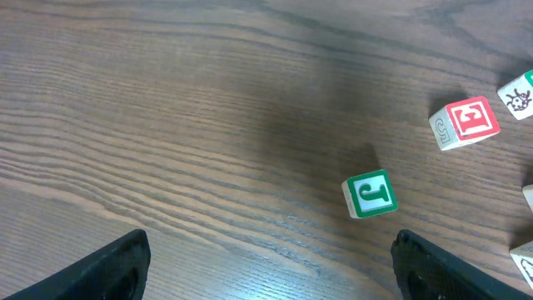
Prompt: What side-to-side motion aligns the claw with the green block at (367,187)? A rough figure will do.
Response: right: 7 cm

Prompt: How far should the hand move laterally to line up with the red-lettered block at (463,123)? A rough figure will do.
Response: right: 14 cm

Prompt: Approach-axis distance from fingertips to the red-lettered block at (463,123), please. A rough figure will do.
Response: 12 cm

